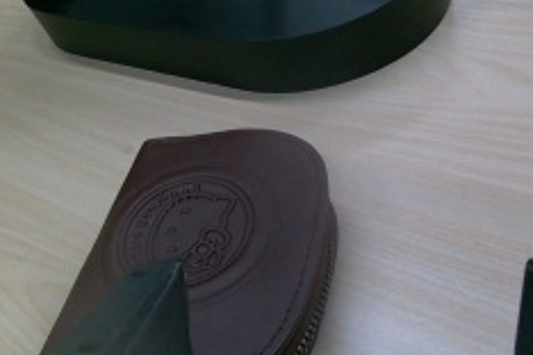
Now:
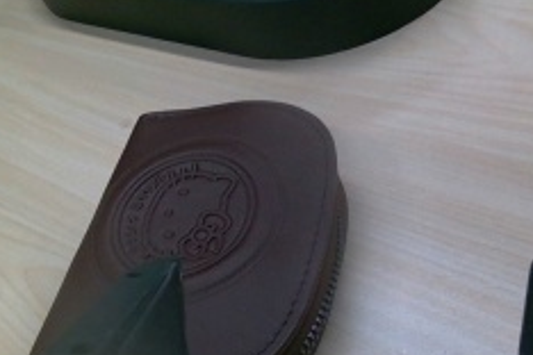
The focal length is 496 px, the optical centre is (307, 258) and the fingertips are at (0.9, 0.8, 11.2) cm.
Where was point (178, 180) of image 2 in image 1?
[181, 200]
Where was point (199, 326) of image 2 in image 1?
[200, 332]
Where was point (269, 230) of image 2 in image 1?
[266, 245]
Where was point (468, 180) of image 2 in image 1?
[448, 203]
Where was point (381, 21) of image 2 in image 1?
[369, 59]
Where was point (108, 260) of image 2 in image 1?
[113, 272]
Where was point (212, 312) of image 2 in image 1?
[213, 319]
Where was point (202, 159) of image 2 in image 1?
[203, 181]
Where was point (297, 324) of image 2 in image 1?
[291, 330]
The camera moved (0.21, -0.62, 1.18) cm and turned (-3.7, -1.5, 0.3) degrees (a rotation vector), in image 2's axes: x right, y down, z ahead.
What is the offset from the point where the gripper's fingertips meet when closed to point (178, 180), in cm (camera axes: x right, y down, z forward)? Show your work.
In image 1: (181, 200)
Lens distortion: small
Corrected for the turn = (181, 200) rotated by (3.7, 1.5, -0.3) degrees = (193, 168)
Shift in x = 193 - 178 = 15 px
Pixels from centre = 193 - 307 = -114 px
Depth = (focal length · move right - pixels from centre · move ahead) / shift = (496 · 0.21 - (-114) · 1.18) / 15 = (104.16 - (-134.52)) / 15 = 238.68 / 15 = 15.9 cm
Right of the camera = (x - centre x) · depth / focal length = (178 - 307) · 15.9 / 496 = -4.1 cm
Down from the camera = (y - centre y) · depth / focal length = (180 - 258) · 15.9 / 496 = -2.5 cm
Offset = (right, down, depth) - fingertips = (-4.1, -2.5, 15.9) - (0.9, 0.8, 11.2) = (-5.0, -3.3, 4.7) cm
Between the fingers? no
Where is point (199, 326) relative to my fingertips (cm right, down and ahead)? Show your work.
In image 1: (200, 332)
Lens distortion: small
Corrected for the turn = (200, 332) rotated by (3.7, 1.5, -0.3) degrees = (215, 300)
Shift in y = 300 - 326 = -26 px
Pixels from centre = 300 - 258 = 42 px
Depth = (focal length · move down - pixels from centre · move ahead) / shift = (496 · (-0.62) - 42 · 1.18) / (-26) = (-307.52 - 49.56) / (-26) = -357.08 / (-26) = 13.7 cm
Right of the camera = (x - centre x) · depth / focal length = (199 - 307) · 13.7 / 496 = -3.0 cm
Down from the camera = (y - centre y) · depth / focal length = (326 - 258) · 13.7 / 496 = 1.9 cm
Offset = (right, down, depth) - fingertips = (-3.0, 1.9, 13.7) - (0.9, 0.8, 11.2) = (-3.9, 1.1, 2.5) cm
Between the fingers? no
